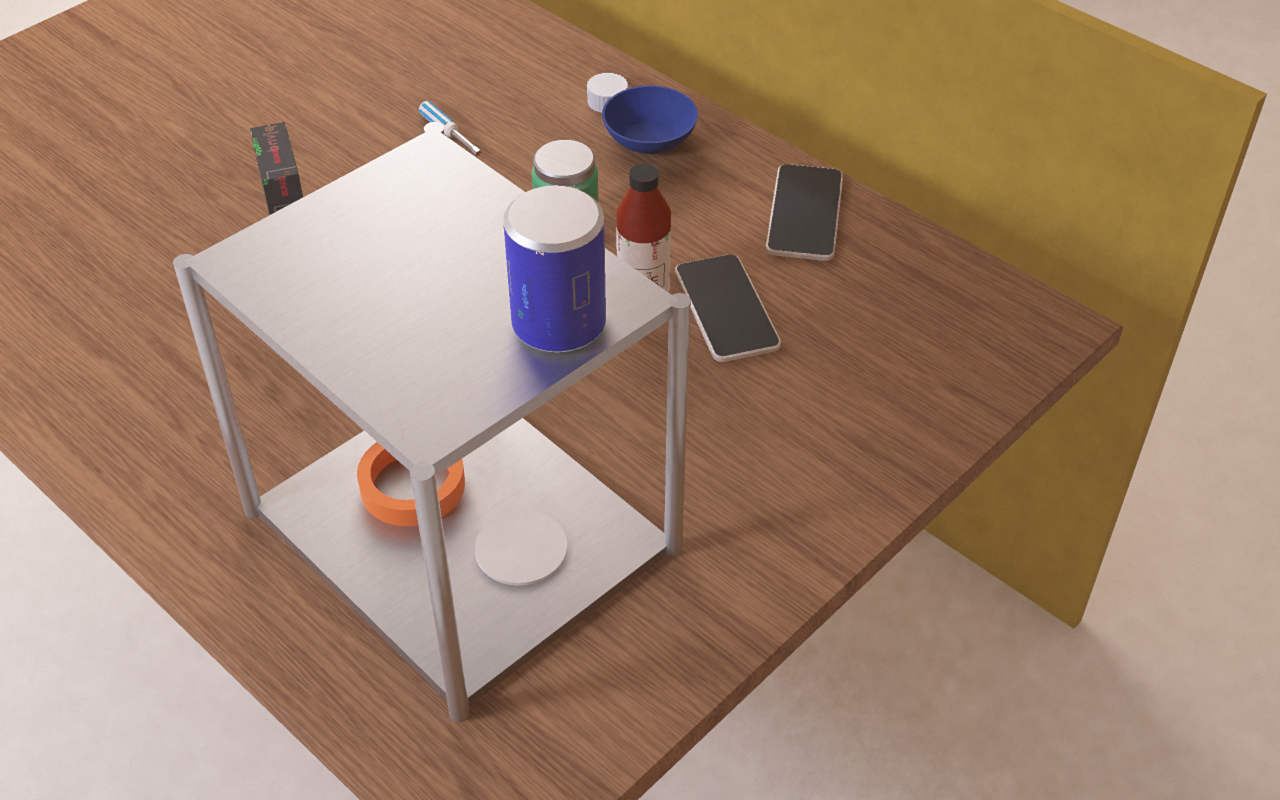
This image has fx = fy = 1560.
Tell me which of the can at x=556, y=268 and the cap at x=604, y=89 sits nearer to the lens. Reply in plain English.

That's the can.

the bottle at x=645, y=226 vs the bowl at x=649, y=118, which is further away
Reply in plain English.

It would be the bowl.

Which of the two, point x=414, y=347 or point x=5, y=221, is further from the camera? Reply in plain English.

My answer is point x=5, y=221.

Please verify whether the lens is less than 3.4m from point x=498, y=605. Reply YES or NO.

YES

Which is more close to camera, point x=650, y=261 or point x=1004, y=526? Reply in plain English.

Should be point x=650, y=261.

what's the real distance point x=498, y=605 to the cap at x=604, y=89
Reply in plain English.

About 0.78m.

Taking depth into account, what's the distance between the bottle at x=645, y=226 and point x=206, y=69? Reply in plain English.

My estimate is 0.74m.

